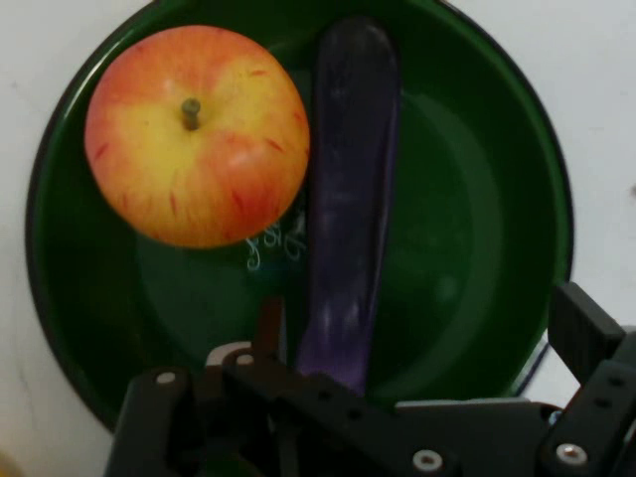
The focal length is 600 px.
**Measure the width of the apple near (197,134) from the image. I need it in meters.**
0.079m.

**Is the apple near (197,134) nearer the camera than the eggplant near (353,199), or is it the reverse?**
The apple.

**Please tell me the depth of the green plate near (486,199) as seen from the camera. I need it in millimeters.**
267mm.

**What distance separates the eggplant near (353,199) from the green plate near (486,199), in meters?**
0.066m.

